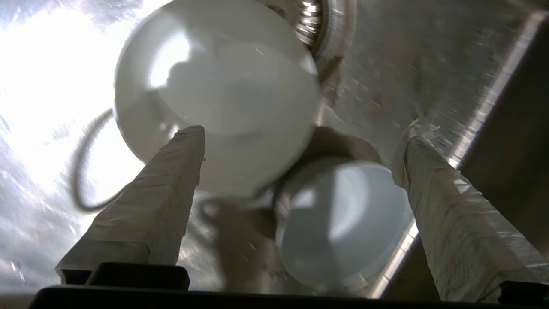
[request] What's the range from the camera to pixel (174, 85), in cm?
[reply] 21.7
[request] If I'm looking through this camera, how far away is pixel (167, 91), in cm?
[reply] 21.7
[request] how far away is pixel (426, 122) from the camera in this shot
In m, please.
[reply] 0.286
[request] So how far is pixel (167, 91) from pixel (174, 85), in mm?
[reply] 7
